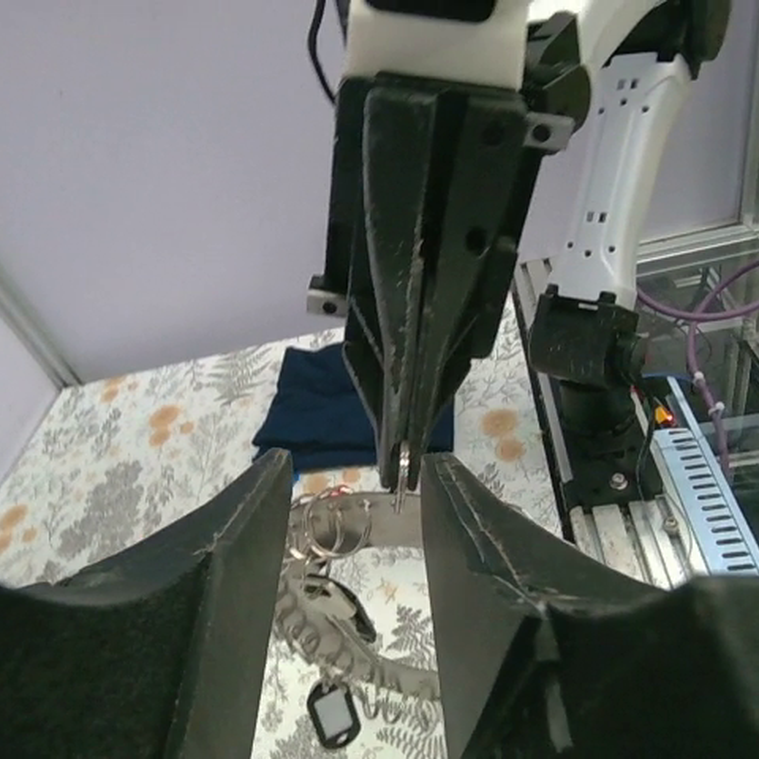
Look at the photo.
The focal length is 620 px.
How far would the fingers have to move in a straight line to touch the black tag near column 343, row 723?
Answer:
37.9 cm away.
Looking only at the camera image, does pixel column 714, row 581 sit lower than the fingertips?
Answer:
Yes.
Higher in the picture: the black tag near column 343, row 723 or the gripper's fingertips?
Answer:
In the picture, the gripper's fingertips appear higher than the black tag near column 343, row 723.
